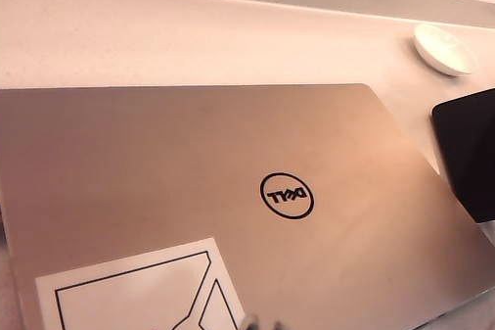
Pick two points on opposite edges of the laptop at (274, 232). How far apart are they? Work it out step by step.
True size ≈ 32.5 cm
Edge pixels: (8, 242), (474, 225)
Apparent size = sqrt((474 - 8)^2 + (242 - 225)^2) = 466 px
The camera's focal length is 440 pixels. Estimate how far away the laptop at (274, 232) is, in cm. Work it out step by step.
Depth = focal length * true size / apparent size = 440 * 32.5 / 466 = 30.7 cm
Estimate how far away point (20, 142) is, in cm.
25.3
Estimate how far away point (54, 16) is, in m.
0.363
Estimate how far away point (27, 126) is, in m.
0.262
